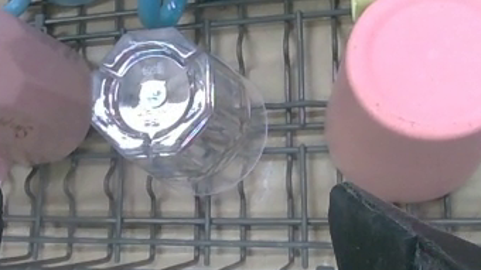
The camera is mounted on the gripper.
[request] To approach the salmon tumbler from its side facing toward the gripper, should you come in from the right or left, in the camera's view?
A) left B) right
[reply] A)
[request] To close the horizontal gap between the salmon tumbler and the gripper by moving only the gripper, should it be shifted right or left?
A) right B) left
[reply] A)
